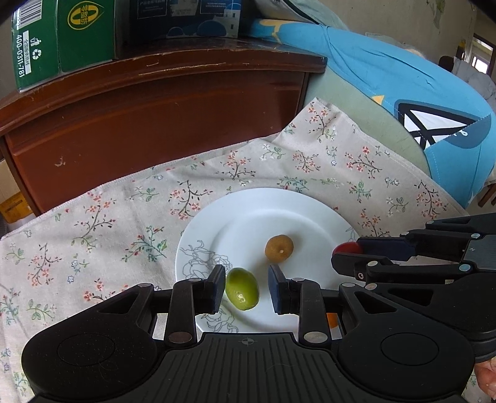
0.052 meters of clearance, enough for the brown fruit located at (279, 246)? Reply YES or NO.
YES.
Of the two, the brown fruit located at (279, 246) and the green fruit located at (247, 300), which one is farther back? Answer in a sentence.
Between the brown fruit located at (279, 246) and the green fruit located at (247, 300), the one lying at greater depth is the brown fruit.
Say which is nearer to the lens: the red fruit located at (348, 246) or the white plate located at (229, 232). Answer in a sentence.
Between the red fruit located at (348, 246) and the white plate located at (229, 232), the one closer to the camera is the red fruit.
